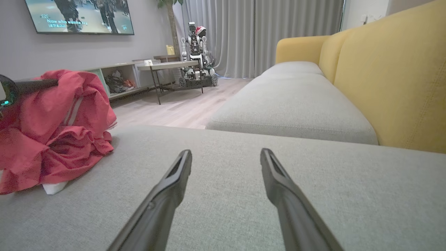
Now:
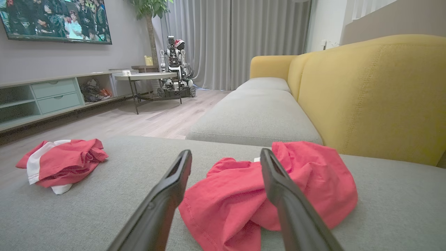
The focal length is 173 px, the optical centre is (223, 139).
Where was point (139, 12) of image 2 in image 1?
[160, 0]
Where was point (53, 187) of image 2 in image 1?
[44, 186]
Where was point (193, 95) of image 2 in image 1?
[214, 84]
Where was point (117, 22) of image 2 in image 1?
[138, 12]
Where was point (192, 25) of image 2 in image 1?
[213, 10]
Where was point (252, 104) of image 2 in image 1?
[282, 88]
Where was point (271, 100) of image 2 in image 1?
[304, 84]
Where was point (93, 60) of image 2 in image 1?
[117, 51]
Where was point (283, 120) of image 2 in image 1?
[322, 105]
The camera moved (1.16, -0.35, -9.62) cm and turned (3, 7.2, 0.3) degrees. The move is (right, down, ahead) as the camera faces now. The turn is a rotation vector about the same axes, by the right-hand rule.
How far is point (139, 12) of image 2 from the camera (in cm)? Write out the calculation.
Same point in image 1: (160, 0)
Lens distortion: small
Without the rotation = (160, 0) rotated by (-3, -7.2, -0.3) degrees = (137, 8)
Disparity in y = 8 − 12 = -4 px, too small to triangulate
Depth ≈ 287.9 cm
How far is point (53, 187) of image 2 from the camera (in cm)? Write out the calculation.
Same point in image 1: (44, 186)
Lens distortion: too large to triangulate
Depth ≈ 31.6 cm
